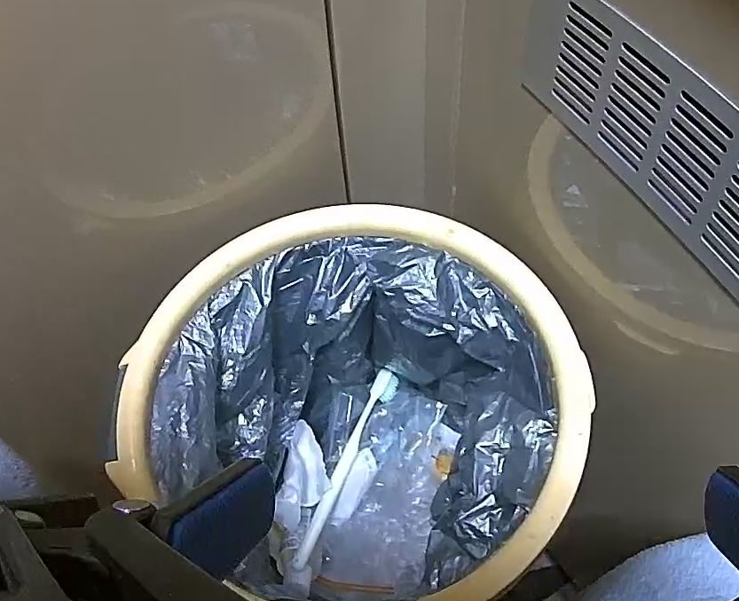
<question>distance from the grey plastic liner at x=204, y=359 to the point at x=635, y=194? (Unit: millimetres) A rough figure will do. Digits only.</question>
<answer>289</answer>
<question>Compare the metal vent grille at x=711, y=181 with the grey plastic liner at x=204, y=359: which one is closer to the camera?</question>
<answer>metal vent grille</answer>
<question>Work out how far the white toothbrush at x=346, y=464 is from the camera's viewpoint. (Unit: millimetres) A rough figure will do. Digits only.</question>
<answer>533</answer>
<question>Where along the depth axis is the point at x=465, y=349, counting from the camera? (Unit: millimetres) A rough figure will do. Digits only.</question>
<answer>463</answer>
<question>Camera-wise, the point at x=20, y=43 or the point at x=192, y=155, which is closer?</question>
<answer>point at x=20, y=43</answer>
<question>Depth reading at the point at x=635, y=194? (Unit: millimetres) A rough figure will do. Digits only.</question>
<answer>308</answer>
<question>What's the depth of the point at x=465, y=158 in this frame? (Unit: millimetres) A rough figure will do. Digits only.</question>
<answer>469</answer>
